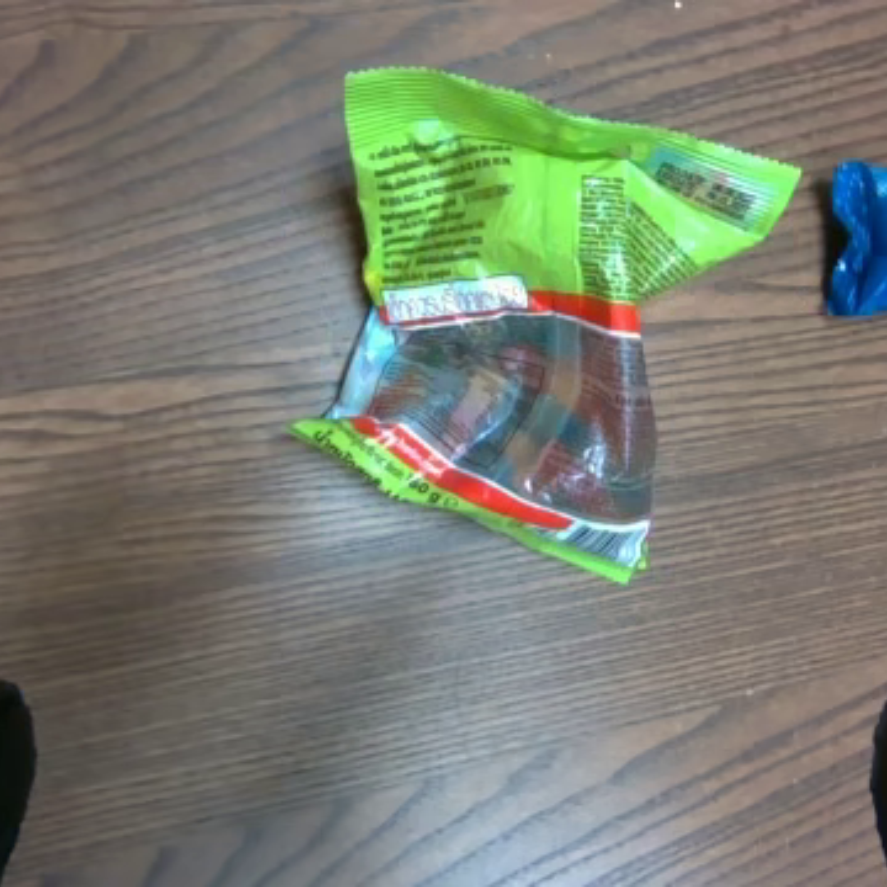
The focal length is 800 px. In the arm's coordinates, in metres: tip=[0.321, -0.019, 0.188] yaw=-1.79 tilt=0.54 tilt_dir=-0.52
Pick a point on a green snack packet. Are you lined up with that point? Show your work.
Green snack packet: pixel (545, 213)
Going straight down, the gripper lands at: (342, 567)
Error right in the picture: about 0.056 m
Error up in the picture: about 0.115 m
Picture right, in the arm's axes = (cos(yaw), sin(yaw)) = (cos(-1.79), sin(-1.79)) = (-0.217, -0.976)
Picture up, in the arm's axes = (-sin(yaw), cos(yaw)) = (0.976, -0.217)
Move = error right * picture right + error up * picture up = 0.056 * (-0.217, -0.976) + 0.115 * (0.976, -0.217) = (0.100, -0.080) m
New position = tip + move = (0.321, -0.019) + (0.100, -0.080) = (0.421, -0.099) m
Distance to move = sqrt(0.100^2 + (-0.080)^2) = 0.128 m
Lined up (within 0.02 m)? 0.128 >= 0.02, so no
